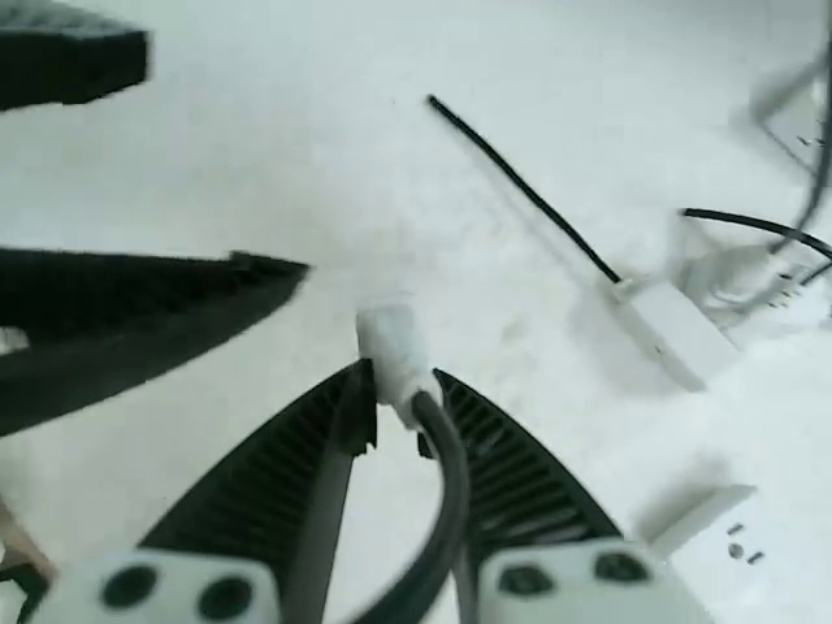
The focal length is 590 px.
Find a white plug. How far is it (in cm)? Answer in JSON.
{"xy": [390, 342], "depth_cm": 13.4}
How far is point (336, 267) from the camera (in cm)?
27.1
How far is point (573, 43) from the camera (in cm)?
31.4
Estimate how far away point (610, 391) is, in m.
0.255
